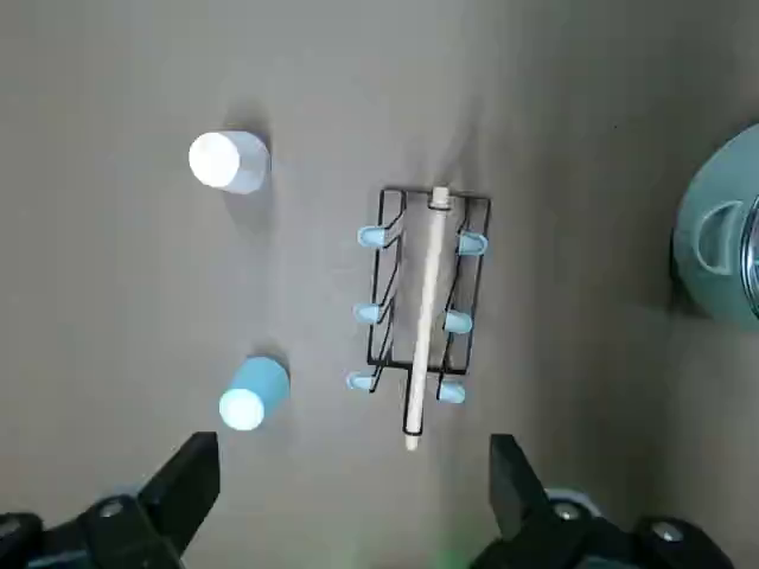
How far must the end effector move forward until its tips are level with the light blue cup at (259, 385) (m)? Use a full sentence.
The forward distance from the fingertips along the approach axis to the light blue cup at (259, 385) is 0.38 m.
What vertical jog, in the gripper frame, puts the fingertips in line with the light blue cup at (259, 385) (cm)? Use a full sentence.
The up/down move of the end effector in its own frame that lines it up with the light blue cup at (259, 385) is 11 cm down.
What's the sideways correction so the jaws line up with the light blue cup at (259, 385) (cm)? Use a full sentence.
The horizontal offset in the image from the tool tip to the light blue cup at (259, 385) is 15 cm left.
